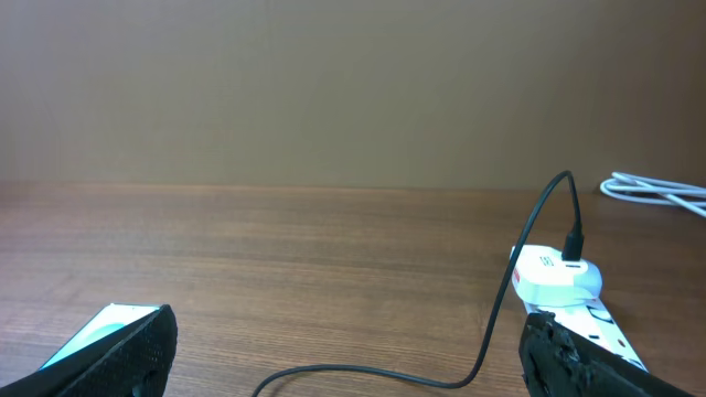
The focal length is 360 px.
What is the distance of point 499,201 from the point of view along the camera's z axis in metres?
0.577

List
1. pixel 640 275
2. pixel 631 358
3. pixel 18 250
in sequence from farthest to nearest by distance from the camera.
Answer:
pixel 18 250 → pixel 640 275 → pixel 631 358

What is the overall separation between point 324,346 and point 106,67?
61.9 cm

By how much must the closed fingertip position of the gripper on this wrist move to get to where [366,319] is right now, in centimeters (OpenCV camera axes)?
(1.7, 8.6, 26.0)

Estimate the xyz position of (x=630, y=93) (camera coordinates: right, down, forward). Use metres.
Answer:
(0.416, -0.154, 0.525)

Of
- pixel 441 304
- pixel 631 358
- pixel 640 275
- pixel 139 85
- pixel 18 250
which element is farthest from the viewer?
pixel 139 85

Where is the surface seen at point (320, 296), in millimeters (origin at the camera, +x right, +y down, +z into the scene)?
(-31, 107, 388)

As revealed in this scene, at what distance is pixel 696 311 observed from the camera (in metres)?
0.347

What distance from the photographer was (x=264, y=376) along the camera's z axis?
0.300 metres

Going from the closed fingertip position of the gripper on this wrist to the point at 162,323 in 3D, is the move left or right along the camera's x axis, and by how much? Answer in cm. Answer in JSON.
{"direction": "left", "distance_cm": 4.6}

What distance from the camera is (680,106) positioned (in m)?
0.524

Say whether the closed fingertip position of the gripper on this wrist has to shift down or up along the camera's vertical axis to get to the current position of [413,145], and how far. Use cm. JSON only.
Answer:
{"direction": "up", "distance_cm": 12.3}

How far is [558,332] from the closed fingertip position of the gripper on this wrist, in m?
0.050

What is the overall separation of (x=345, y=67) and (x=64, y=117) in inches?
21.80

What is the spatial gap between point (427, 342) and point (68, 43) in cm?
74.1

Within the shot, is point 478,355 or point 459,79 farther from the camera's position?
point 459,79

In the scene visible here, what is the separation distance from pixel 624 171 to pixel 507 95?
0.236 metres

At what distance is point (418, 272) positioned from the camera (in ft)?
1.371

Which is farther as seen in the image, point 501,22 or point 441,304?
point 501,22

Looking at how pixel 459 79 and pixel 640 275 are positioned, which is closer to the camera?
pixel 640 275

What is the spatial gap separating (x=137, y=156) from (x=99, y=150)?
0.266ft

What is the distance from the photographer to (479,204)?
57.1 cm

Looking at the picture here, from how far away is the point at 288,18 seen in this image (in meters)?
0.544

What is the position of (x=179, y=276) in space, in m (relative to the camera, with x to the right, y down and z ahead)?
(-0.207, 0.096, 0.433)

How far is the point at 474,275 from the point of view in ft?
1.350

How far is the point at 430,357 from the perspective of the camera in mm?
311

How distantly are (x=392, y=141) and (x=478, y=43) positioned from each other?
19.5cm
